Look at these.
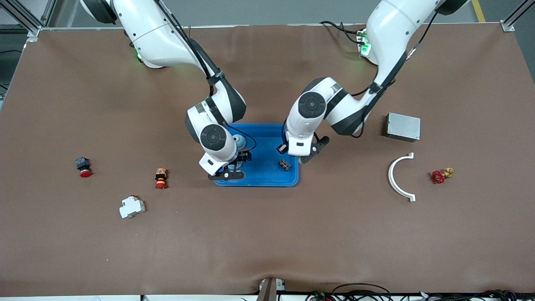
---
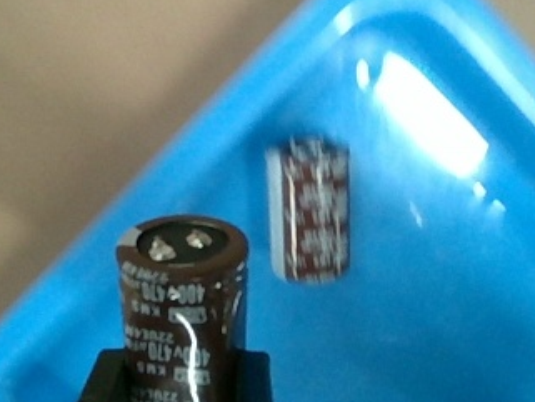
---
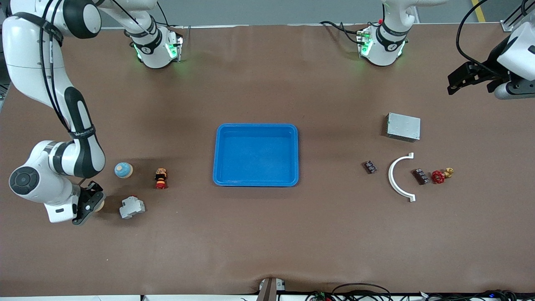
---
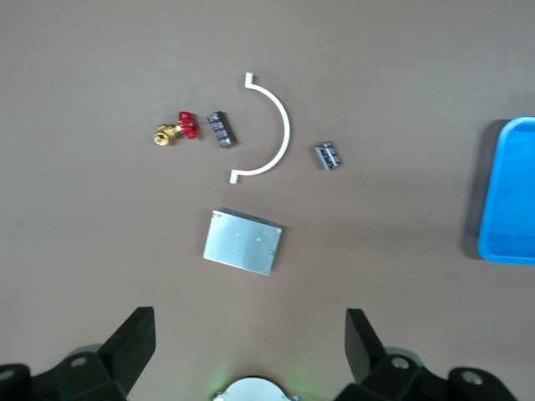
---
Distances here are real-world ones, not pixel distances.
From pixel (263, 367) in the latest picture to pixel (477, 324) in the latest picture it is 46.0 centimeters.
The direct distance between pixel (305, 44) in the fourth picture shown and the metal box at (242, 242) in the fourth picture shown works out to 37.2 centimeters.
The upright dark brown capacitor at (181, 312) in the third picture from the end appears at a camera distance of 13.8 centimeters.
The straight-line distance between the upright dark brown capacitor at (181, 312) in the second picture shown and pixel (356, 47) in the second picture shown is 13.4 centimeters.
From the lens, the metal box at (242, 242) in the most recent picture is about 61.2 centimeters away.
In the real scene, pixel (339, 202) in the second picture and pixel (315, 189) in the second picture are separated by 1.0 centimeters, point to point.
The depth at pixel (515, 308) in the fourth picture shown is 64.8 centimeters.
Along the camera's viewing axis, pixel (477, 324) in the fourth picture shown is 66.0 centimeters out.
